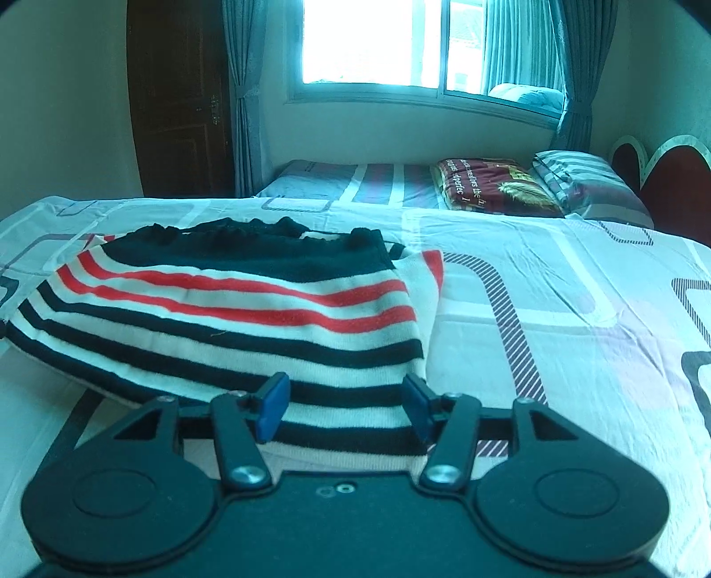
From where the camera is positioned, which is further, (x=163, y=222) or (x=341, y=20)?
(x=341, y=20)

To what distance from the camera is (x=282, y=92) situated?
155.4 centimetres

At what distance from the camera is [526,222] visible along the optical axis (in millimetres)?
453

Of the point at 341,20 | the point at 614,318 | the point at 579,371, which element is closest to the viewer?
the point at 579,371

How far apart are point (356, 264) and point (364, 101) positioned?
1.640 metres

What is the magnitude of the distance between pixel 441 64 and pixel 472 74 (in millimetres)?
844

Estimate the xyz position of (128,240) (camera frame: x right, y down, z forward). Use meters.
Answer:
(-0.294, -0.082, 0.364)

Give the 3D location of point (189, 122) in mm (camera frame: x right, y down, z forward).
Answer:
(-1019, -1148, 1697)

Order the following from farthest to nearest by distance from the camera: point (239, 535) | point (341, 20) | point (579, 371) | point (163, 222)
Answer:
point (341, 20)
point (163, 222)
point (579, 371)
point (239, 535)

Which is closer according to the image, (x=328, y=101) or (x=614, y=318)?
(x=614, y=318)

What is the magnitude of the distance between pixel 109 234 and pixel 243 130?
1.442m

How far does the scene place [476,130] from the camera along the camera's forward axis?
1570 mm

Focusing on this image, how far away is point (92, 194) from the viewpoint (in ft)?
5.186

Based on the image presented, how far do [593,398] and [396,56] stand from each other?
1.963m

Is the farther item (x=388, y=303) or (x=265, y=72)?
(x=265, y=72)

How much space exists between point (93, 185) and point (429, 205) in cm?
205.2

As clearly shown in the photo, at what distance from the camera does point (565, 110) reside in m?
1.336

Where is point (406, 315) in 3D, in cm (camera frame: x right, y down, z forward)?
(4.4, 1.0, 24.9)

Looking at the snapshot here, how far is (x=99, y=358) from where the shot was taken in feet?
0.688

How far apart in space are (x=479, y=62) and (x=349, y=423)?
2.828 m

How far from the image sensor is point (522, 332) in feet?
0.882

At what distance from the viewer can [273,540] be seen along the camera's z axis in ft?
0.132

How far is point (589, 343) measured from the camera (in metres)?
0.253
